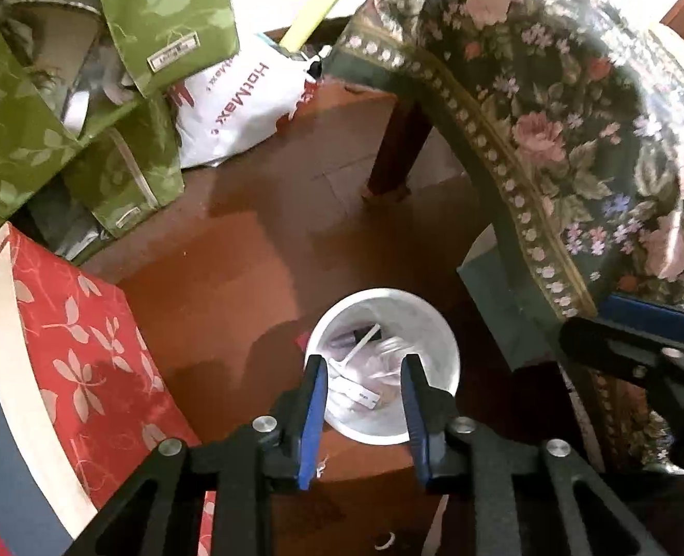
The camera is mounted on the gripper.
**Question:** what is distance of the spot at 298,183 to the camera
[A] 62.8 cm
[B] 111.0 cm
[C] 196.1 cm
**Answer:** [A] 62.8 cm

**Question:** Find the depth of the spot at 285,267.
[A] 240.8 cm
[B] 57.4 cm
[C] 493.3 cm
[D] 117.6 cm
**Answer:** [B] 57.4 cm

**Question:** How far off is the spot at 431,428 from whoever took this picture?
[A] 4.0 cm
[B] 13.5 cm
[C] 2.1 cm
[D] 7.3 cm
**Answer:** [D] 7.3 cm

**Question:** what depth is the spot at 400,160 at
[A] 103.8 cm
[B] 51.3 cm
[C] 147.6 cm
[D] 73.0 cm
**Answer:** [B] 51.3 cm

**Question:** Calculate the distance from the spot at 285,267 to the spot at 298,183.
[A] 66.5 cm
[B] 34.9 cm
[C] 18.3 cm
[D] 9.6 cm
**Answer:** [C] 18.3 cm

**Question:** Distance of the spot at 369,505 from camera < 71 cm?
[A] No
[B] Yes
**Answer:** [B] Yes

